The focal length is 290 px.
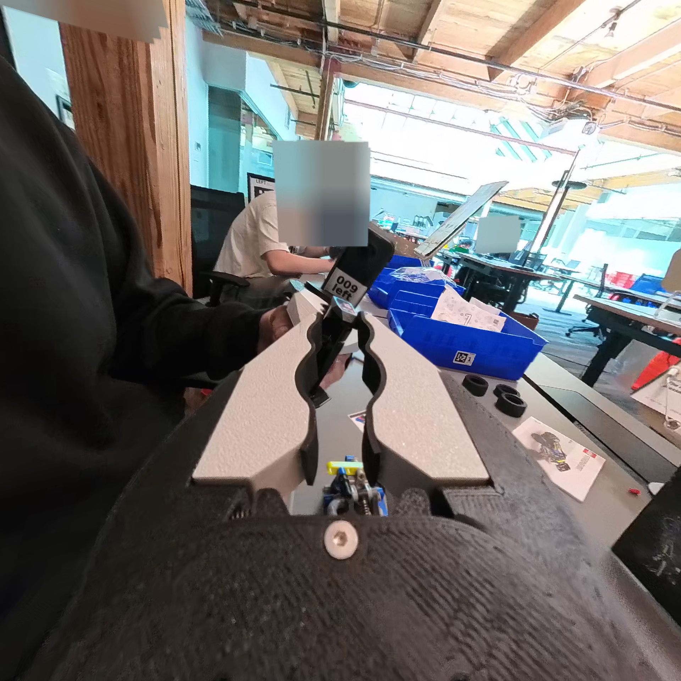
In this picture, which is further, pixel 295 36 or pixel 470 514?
pixel 295 36

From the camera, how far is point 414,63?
4.109 meters

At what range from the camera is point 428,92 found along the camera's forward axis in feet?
14.135

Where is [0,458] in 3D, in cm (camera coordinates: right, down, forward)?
(-21.5, 7.5, 18.1)

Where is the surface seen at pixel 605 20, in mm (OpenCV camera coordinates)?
(2943, -3558, 3176)

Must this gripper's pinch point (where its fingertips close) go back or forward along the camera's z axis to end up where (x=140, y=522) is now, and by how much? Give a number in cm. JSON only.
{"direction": "back", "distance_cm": 9.7}

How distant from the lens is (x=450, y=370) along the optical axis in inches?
24.07

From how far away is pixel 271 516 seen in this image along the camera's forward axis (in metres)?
0.056

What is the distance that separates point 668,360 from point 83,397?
368.9 cm

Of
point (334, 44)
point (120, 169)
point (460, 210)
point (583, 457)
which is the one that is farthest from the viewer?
point (334, 44)

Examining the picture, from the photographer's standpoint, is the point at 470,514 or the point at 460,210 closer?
the point at 470,514

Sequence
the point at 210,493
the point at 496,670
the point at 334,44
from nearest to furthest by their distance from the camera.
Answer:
1. the point at 496,670
2. the point at 210,493
3. the point at 334,44

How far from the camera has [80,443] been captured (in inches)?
9.26

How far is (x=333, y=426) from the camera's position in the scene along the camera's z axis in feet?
1.245

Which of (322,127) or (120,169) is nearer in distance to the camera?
(120,169)

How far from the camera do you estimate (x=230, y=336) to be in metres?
0.349

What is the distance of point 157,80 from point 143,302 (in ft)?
1.967

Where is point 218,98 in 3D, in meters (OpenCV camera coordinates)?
(-1.910, -3.784, 4.467)

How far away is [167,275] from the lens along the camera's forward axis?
78.8cm

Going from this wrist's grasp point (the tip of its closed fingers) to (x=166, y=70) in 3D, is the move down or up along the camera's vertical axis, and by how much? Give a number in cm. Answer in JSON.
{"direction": "up", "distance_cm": 59.3}

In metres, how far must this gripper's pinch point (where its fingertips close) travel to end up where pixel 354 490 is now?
0.155

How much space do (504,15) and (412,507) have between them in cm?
543.4

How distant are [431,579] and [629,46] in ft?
20.080

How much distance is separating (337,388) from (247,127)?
240.14 inches

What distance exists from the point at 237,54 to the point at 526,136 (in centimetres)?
474.1

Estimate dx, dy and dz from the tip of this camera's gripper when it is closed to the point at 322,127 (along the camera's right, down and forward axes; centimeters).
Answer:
(-29.2, -340.0, 442.0)

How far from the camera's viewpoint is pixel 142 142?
640 millimetres
